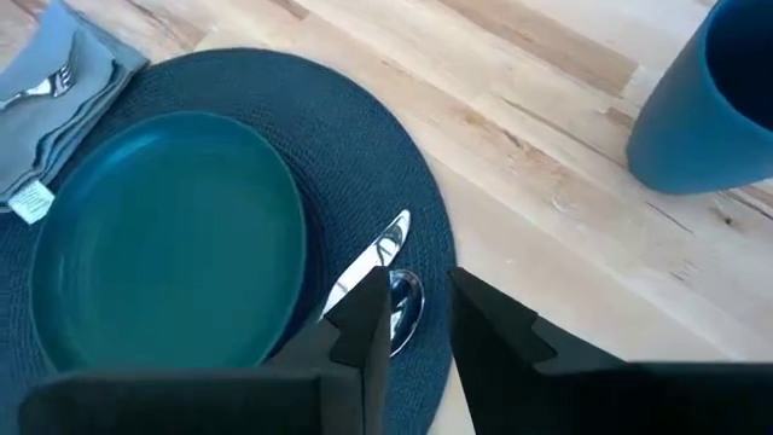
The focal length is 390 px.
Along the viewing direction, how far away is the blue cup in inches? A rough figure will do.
6
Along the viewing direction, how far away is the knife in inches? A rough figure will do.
10
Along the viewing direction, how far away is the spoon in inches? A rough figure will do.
9
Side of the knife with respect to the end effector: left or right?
left
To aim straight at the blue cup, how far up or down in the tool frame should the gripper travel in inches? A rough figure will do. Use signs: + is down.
-2
